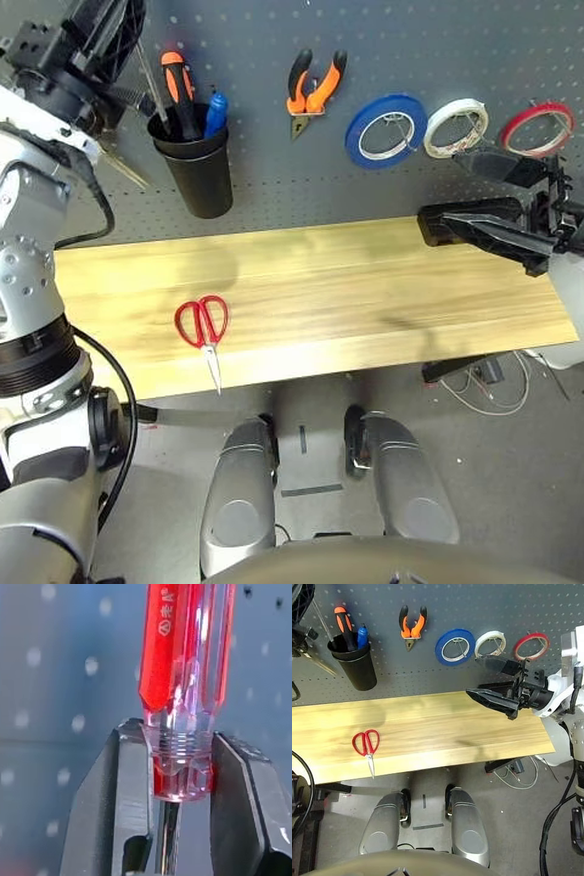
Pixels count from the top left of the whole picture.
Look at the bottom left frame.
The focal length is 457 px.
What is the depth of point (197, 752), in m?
0.171
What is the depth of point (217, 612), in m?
0.169
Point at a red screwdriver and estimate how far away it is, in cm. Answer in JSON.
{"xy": [191, 601], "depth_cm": 16.7}
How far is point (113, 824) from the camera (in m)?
0.123
